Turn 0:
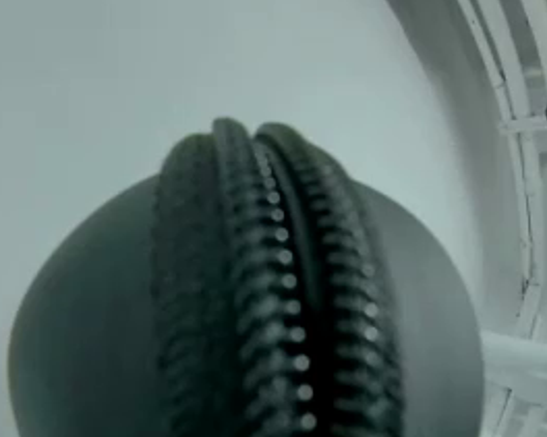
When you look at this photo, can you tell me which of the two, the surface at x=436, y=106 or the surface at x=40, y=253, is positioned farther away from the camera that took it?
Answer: The surface at x=436, y=106
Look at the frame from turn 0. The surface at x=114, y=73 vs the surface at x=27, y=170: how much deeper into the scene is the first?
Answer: ~4.8 inches
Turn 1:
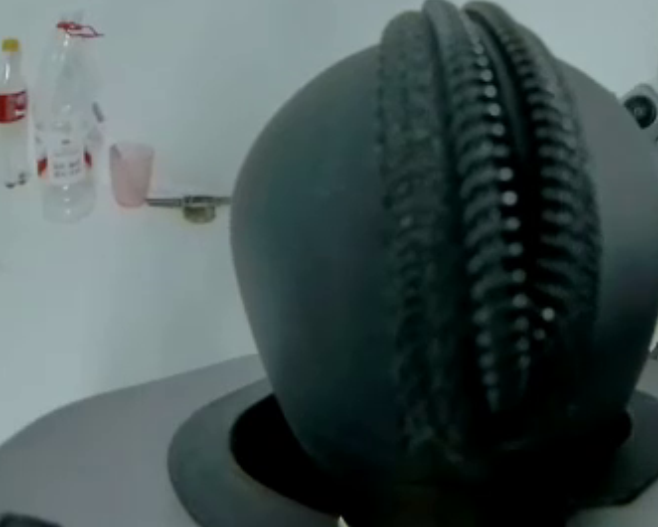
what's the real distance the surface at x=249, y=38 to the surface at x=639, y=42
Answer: ~57.4 inches
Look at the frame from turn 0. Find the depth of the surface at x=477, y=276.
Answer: ~71.0 inches
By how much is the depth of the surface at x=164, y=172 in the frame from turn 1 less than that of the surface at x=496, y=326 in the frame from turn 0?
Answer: 48.3 inches
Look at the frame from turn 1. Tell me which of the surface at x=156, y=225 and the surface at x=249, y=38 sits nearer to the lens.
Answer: The surface at x=249, y=38
